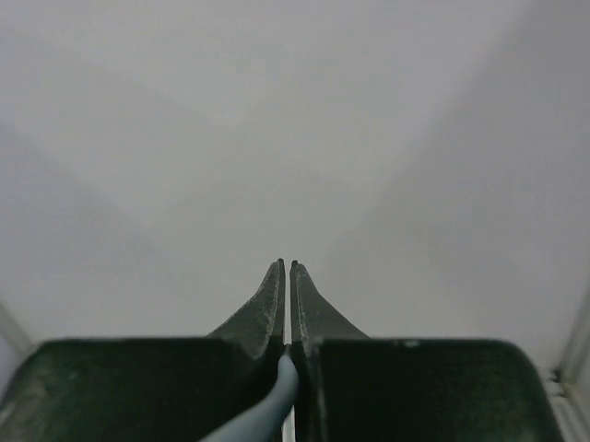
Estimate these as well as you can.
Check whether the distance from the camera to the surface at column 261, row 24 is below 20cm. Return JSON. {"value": false}
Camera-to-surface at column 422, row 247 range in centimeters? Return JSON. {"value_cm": 58.5}
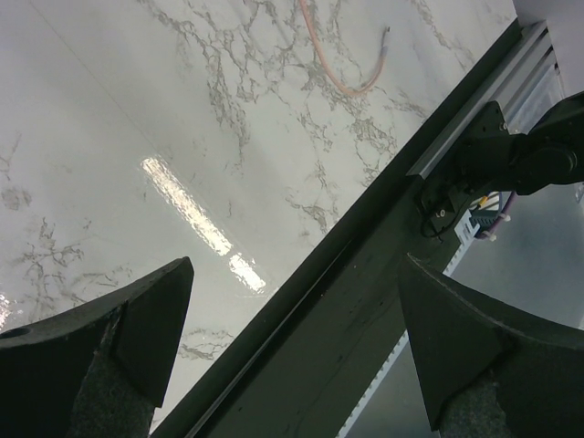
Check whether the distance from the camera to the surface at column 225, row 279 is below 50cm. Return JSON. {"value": true}
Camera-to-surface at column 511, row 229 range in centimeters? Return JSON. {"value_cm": 51.5}
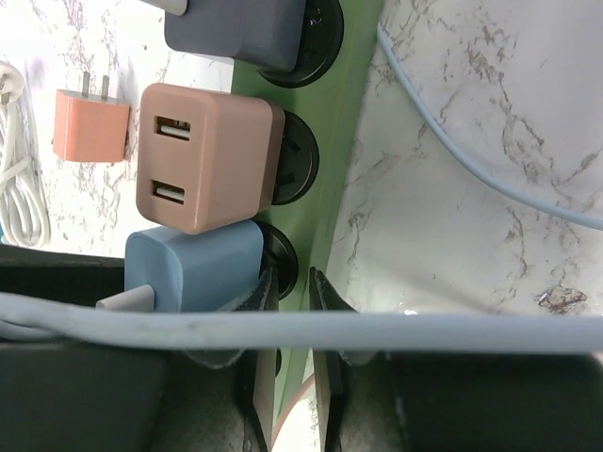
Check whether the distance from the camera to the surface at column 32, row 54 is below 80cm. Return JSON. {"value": true}
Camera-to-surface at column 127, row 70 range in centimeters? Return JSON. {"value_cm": 25.8}
